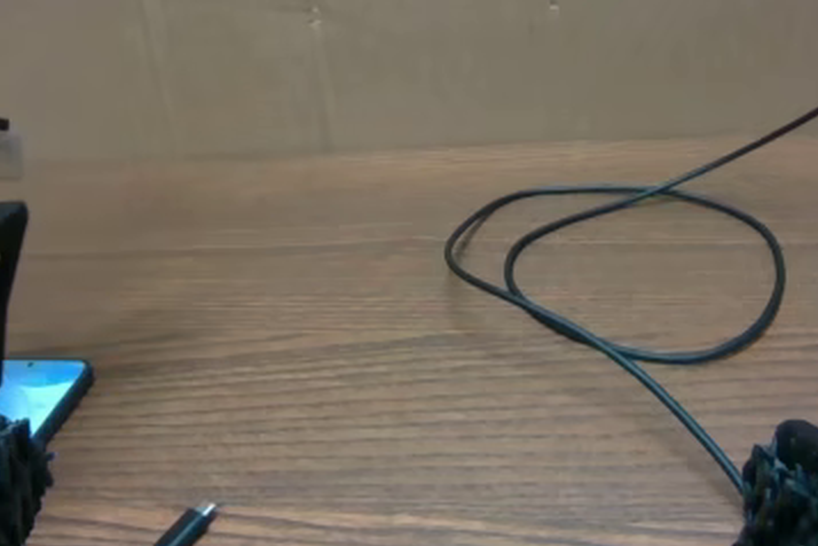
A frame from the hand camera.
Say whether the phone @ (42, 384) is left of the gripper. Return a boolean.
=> True
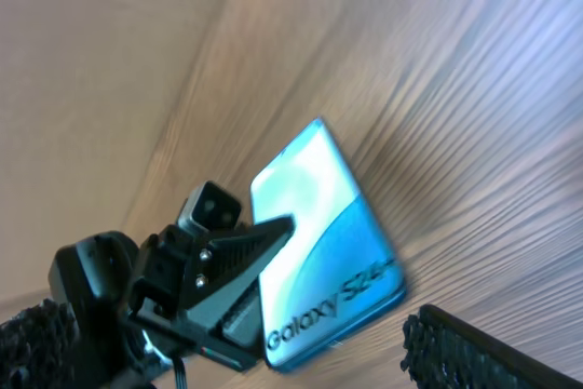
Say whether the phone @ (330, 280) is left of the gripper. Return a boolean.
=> False
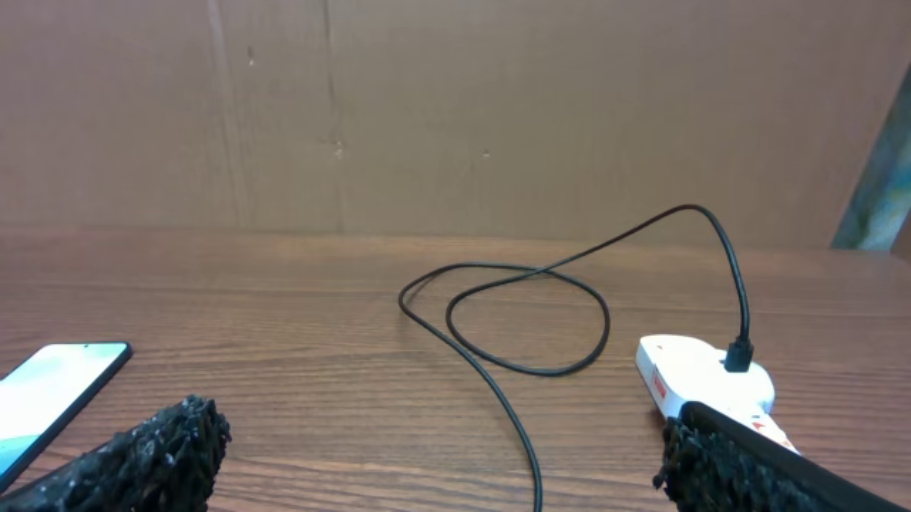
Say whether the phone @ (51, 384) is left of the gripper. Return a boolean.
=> True
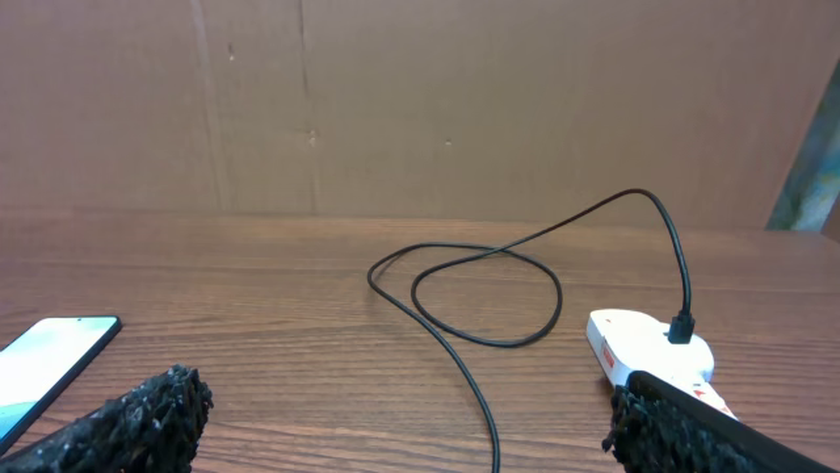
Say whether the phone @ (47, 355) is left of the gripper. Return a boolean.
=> True
